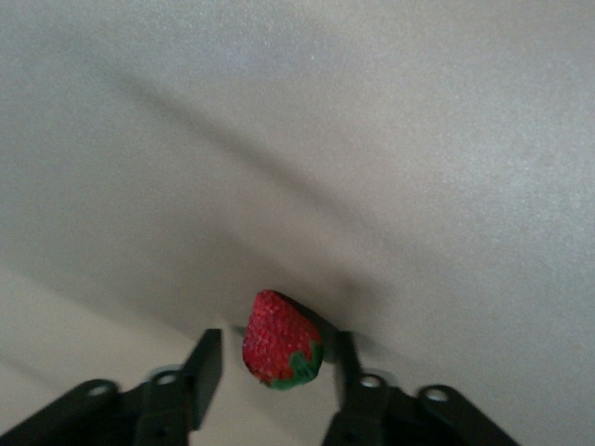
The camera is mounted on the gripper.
### Please give distance of point (85,267) from point (428,72). Answer in cm. Answer in a sentence.
I'd say 16.2 centimeters.

### If I'm looking through this camera, how far away is point (76,102)? Answer in cm. Answer in a sentence.
Point (76,102) sits about 14.1 centimeters away.

### camera to point (130,111) distance pls
Answer in cm. Tell me briefly.
Approximately 13.8 centimeters.

### Camera-to-point (393,246) range? Answer in cm. Tell me briefly.
Depth: 13.8 centimeters.

### Point (449,97) or point (85,267): which one is farther away from the camera? Tell me briefly.
Point (85,267).

### I'd like to know the distance between point (393,246) and point (87,183). Answer in cm. Tell me briefly.
About 12.8 centimeters apart.

